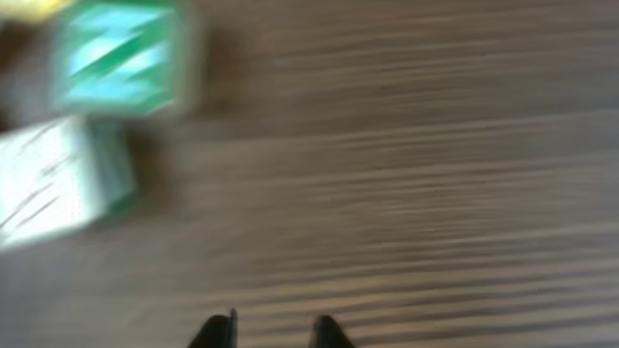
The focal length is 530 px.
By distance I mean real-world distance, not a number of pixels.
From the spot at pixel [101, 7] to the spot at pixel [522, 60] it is 126 mm.
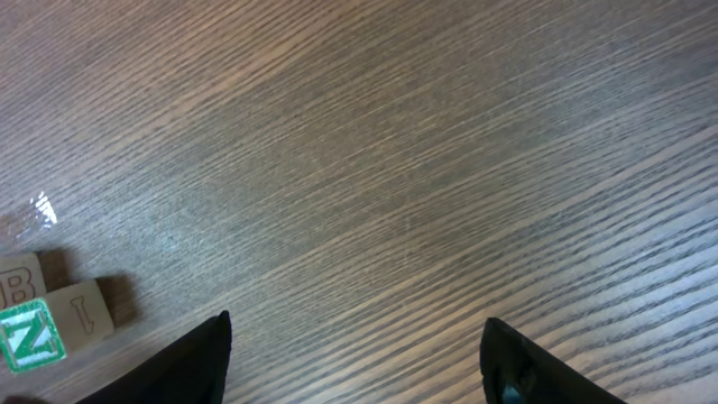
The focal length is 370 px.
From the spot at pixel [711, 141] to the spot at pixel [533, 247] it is 90 mm.
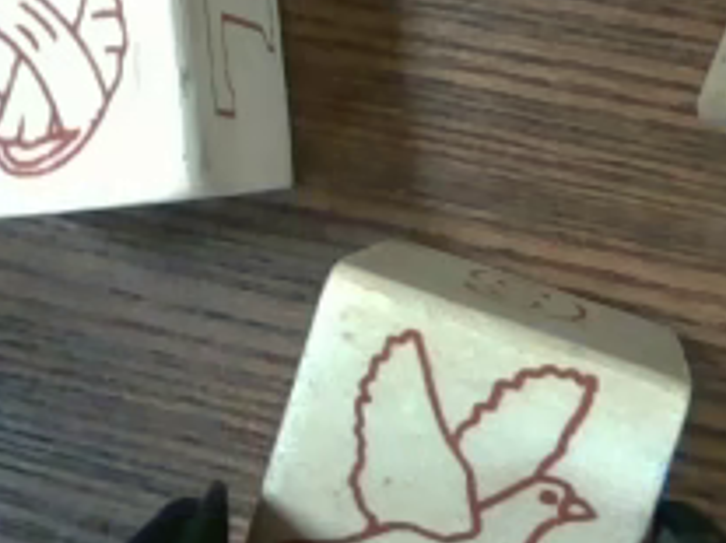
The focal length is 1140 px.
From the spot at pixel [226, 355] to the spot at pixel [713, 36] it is 62 mm.
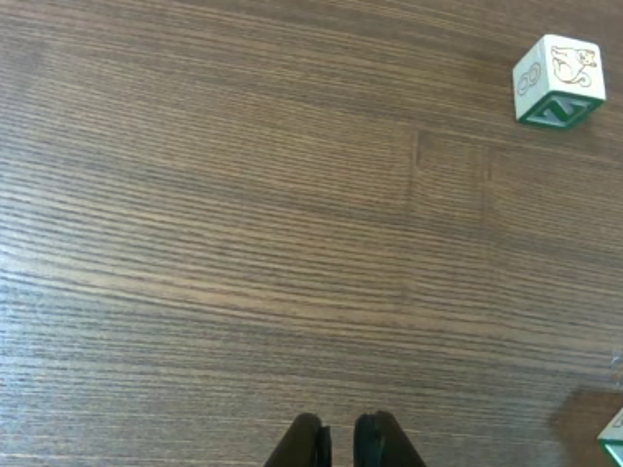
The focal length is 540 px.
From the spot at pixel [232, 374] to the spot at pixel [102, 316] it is 51 mm.
